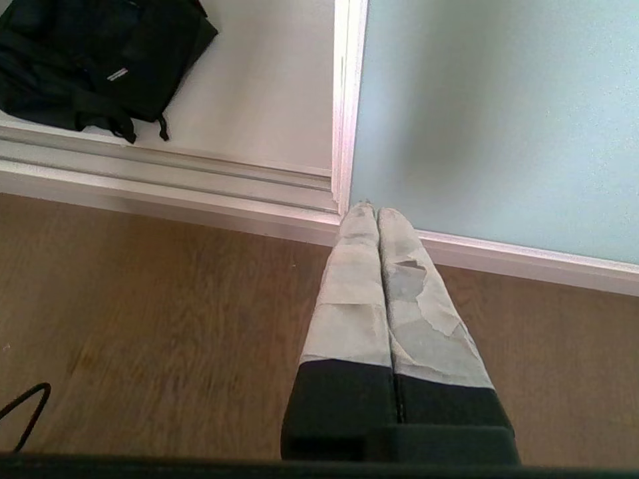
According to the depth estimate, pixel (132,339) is 724 mm from the camera.
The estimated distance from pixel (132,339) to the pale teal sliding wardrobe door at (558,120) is 700 mm.
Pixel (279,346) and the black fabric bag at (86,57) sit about 640 mm from each other.
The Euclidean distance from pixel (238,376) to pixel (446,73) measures 541 mm.
